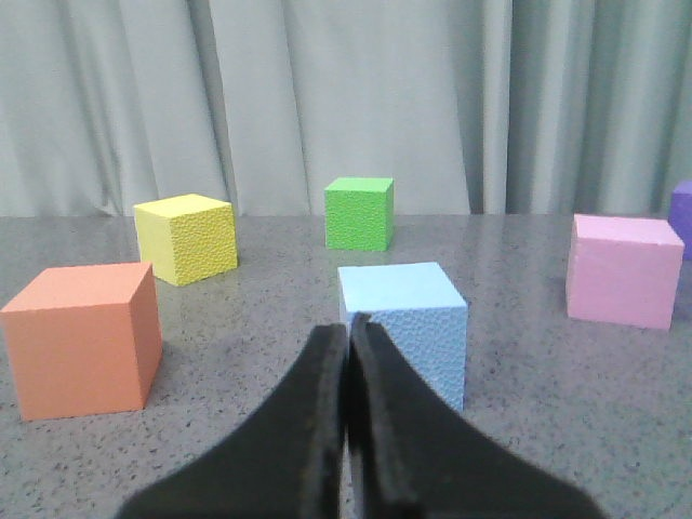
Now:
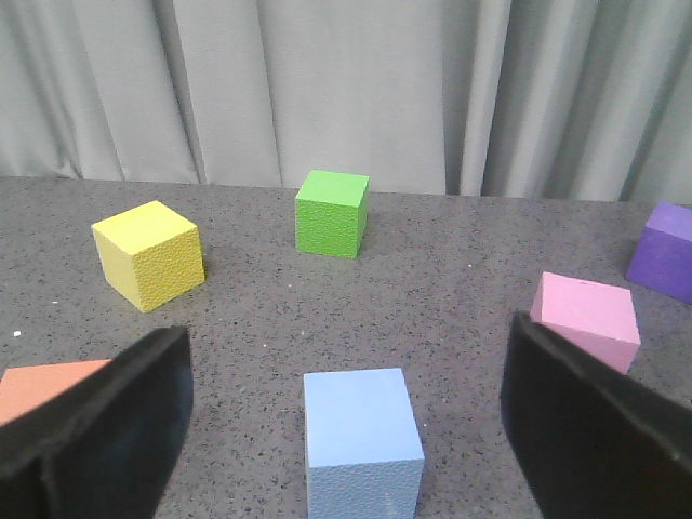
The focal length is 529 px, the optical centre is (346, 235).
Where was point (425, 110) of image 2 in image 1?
[443, 129]
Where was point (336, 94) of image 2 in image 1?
[360, 121]
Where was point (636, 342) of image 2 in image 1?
[680, 245]
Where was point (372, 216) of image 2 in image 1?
[399, 228]
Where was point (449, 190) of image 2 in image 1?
[473, 211]
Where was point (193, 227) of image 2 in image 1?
[227, 204]
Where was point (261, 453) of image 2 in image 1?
hidden
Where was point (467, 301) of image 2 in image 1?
[502, 272]
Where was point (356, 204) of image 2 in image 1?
[383, 190]
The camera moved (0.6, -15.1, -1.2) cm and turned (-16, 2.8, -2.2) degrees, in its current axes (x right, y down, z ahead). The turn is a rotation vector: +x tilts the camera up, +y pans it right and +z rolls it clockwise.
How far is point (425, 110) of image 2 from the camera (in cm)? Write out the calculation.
Same point in image 1: (443, 129)
Lens distortion: small
Without the rotation = (443, 129) rotated by (16, -2.8, 2.2) degrees = (432, -33)
Disparity in y = -33 - 110 = -143 px
Pixels from centre = -33 - 235 = -268 px
Depth = (focal length * move down - pixels from centre * move ahead) / disparity = (529 * (-15.1) - (-268) * (-1.2)) / (-143) = (-7987.9 - 321.6) / (-143) = -8309.5 / (-143) = 58.1 cm
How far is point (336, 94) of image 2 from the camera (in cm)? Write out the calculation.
Same point in image 1: (360, 121)
Lens distortion: small
Without the rotation = (360, 121) rotated by (16, -2.8, 2.2) degrees = (342, -48)
Disparity in y = -48 - 94 = -142 px
Pixels from centre = -48 - 235 = -283 px
Depth = (focal length * move down - pixels from centre * move ahead) / disparity = (529 * (-15.1) - (-283) * (-1.2)) / (-142) = (-7987.9 - 339.6) / (-142) = -8327.5 / (-142) = 58.6 cm
